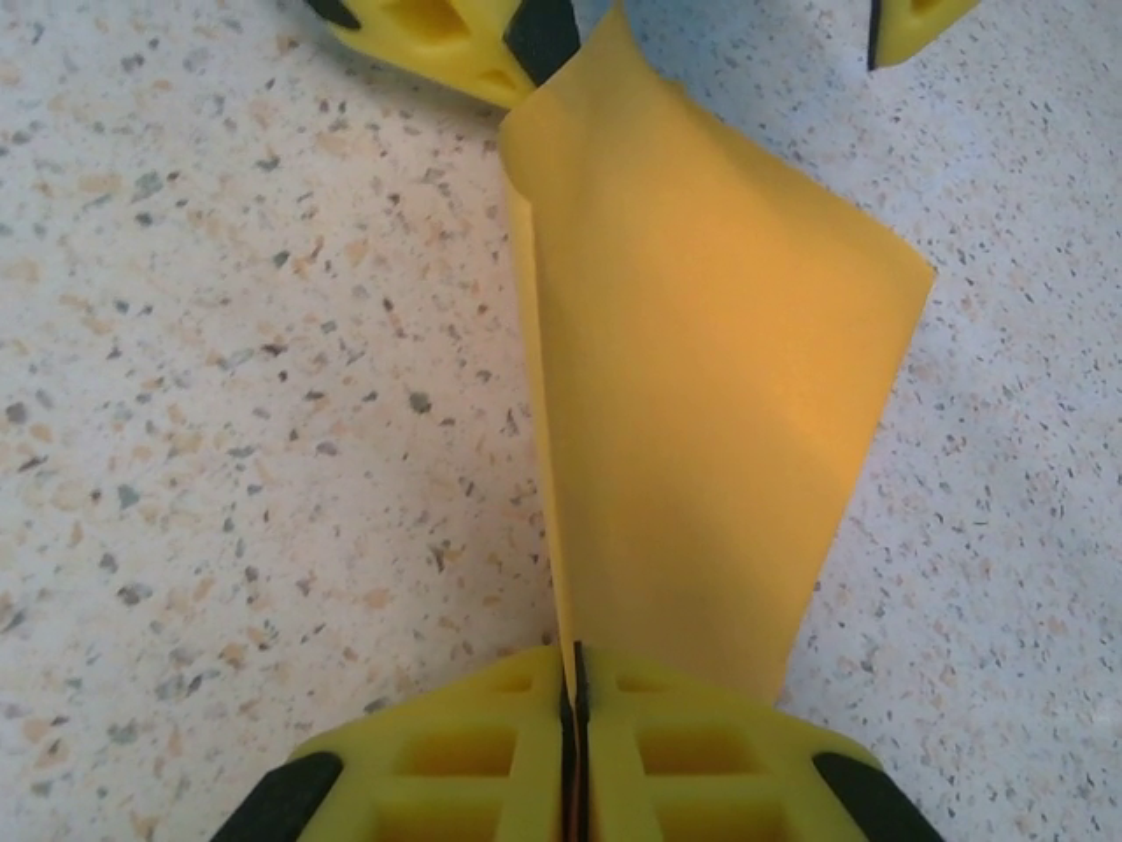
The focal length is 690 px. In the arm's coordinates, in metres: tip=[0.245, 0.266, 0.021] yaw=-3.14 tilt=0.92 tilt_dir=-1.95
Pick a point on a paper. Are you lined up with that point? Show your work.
Paper: pixel (702, 404)
Spot straight below the gripper: (536, 684)
Offset right in the picture: about 0.034 m
Offset up in the picture: about 0.052 m
Picture right, in the arm's axes = (cos(yaw), sin(yaw)) = (cos(-3.14), sin(-3.14)) = (-1.000, -0.002)
Picture up, in the arm's axes = (-sin(yaw), cos(yaw)) = (0.002, -1.000)
Move = offset right * picture right + offset up * picture up = 0.034 * (-1.000, -0.002) + 0.052 * (0.002, -1.000) = (-0.034, -0.052) m
Goal = tip + move = (0.245, 0.266) + (-0.034, -0.052) = (0.211, 0.214) m
Distance to move = sqrt((-0.034)^2 + (-0.052)^2) = 0.062 m
Lined up (within 0.02 m)? 0.062 >= 0.02, so no
